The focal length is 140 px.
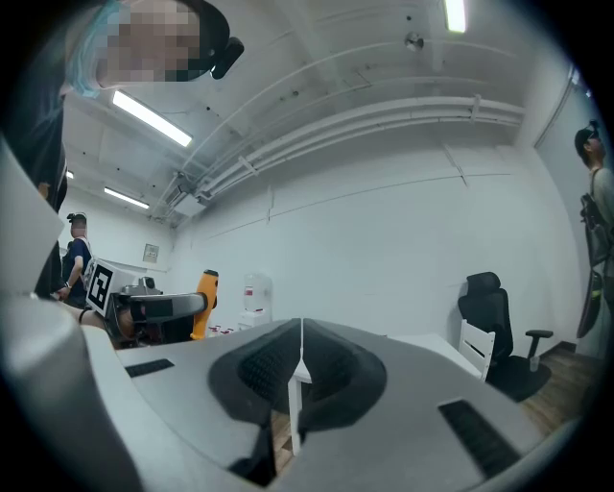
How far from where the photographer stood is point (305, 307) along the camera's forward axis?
4.831 ft

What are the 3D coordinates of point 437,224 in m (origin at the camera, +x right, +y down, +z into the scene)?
(1.245, -0.186, 1.088)

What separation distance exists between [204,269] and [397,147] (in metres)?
3.821

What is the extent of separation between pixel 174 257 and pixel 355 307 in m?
5.323

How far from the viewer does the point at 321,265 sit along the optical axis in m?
1.516

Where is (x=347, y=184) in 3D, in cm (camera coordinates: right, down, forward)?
(50.3, -71.4, 164.8)

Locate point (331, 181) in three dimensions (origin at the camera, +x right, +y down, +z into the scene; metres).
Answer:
(0.325, -0.810, 1.767)

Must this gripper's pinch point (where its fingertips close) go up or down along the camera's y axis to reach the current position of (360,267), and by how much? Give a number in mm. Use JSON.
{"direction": "down", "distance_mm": 173}

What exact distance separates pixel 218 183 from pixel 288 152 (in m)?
1.472

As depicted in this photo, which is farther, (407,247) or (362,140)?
(362,140)

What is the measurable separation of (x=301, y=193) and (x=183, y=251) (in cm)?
377.0

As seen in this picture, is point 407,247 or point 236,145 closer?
point 407,247

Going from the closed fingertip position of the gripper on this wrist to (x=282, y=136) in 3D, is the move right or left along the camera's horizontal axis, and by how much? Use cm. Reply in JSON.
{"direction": "left", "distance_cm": 27.0}

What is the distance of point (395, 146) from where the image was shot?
148.6 centimetres

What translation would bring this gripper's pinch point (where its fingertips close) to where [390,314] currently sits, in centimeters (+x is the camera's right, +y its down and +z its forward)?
(75.0, 56.6, 98.8)

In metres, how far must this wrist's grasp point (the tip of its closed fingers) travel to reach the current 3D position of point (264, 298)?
1.719

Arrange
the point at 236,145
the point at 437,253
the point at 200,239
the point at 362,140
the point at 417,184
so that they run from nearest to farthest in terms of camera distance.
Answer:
the point at 437,253
the point at 417,184
the point at 362,140
the point at 236,145
the point at 200,239

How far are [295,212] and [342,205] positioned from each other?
1.982 feet

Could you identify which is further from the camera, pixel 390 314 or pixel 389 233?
pixel 389 233

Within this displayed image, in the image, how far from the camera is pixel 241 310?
1.862 metres

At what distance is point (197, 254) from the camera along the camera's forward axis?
114.11 inches

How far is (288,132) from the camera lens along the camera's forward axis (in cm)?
222.7

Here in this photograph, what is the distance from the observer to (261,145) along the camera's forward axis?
7.897 feet

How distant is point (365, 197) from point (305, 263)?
990 mm

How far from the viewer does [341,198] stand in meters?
1.622

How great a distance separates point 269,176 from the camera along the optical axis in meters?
2.376

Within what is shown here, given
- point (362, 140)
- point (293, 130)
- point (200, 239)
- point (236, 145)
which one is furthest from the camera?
point (200, 239)
